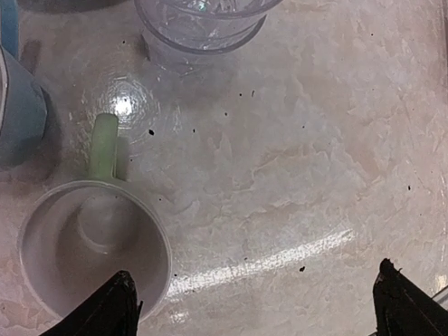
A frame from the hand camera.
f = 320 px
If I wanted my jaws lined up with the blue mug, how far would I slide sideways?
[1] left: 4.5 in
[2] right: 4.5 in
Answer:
[1]
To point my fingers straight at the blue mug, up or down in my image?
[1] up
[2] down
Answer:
[1]
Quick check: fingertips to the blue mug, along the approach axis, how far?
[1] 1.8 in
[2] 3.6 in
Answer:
[1]
